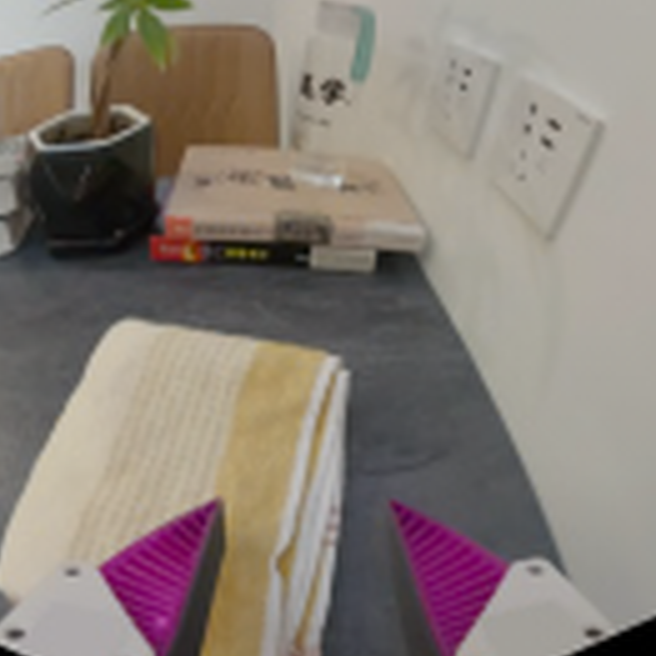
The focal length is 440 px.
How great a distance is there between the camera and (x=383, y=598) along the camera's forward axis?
212 millimetres

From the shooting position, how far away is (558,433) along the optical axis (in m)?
0.257

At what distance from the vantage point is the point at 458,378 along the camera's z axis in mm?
340

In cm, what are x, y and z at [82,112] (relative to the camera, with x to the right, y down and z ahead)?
(-24.5, -22.2, 35.5)

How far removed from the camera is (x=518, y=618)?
0.075m

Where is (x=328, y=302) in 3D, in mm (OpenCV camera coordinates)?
(0, -22, 377)

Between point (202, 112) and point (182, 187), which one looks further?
point (202, 112)

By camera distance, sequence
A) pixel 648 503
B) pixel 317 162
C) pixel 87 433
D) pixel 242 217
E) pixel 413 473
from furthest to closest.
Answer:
pixel 317 162 > pixel 242 217 > pixel 413 473 > pixel 87 433 > pixel 648 503

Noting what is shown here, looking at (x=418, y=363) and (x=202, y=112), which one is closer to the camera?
(x=418, y=363)

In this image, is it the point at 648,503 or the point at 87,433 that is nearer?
the point at 648,503

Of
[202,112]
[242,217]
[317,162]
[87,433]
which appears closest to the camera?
[87,433]

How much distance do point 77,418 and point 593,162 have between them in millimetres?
344

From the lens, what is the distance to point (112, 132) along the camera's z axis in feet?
1.160

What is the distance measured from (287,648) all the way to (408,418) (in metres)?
0.180

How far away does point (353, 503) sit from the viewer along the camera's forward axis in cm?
25.3

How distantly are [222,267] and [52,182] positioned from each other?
17.8 centimetres

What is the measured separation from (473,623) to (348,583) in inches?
6.26

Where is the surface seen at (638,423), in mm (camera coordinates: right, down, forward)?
(172, 51, 191)

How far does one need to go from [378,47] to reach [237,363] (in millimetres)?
464

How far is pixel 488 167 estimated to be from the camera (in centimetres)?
31.5

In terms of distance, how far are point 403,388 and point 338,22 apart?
1.038 ft

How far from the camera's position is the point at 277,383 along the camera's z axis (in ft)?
0.823

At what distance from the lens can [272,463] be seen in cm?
23.1
